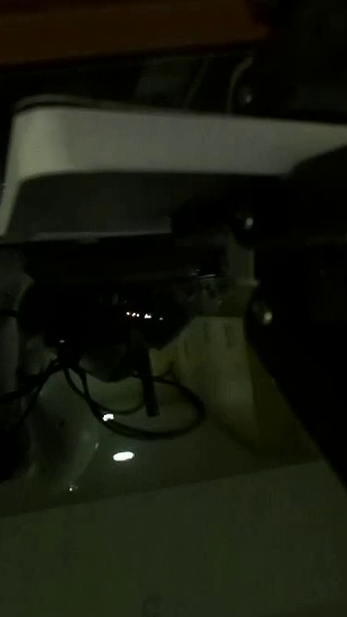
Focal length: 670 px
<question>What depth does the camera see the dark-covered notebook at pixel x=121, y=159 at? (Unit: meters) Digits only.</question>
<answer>0.12</answer>
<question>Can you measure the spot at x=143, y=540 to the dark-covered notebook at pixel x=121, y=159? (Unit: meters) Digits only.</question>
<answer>4.18</answer>
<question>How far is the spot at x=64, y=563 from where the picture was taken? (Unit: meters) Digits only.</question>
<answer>4.01</answer>
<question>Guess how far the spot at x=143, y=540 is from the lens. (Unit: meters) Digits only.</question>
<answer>4.04</answer>
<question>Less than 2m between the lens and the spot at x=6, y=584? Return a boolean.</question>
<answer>False</answer>
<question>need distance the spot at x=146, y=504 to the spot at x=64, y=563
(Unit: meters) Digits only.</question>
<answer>0.61</answer>
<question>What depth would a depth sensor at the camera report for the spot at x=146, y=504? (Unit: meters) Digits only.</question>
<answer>4.06</answer>
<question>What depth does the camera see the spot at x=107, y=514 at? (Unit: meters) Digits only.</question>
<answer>4.04</answer>
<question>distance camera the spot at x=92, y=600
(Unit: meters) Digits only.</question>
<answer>4.00</answer>
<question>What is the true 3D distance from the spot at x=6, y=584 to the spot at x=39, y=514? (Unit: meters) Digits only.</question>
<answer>0.46</answer>
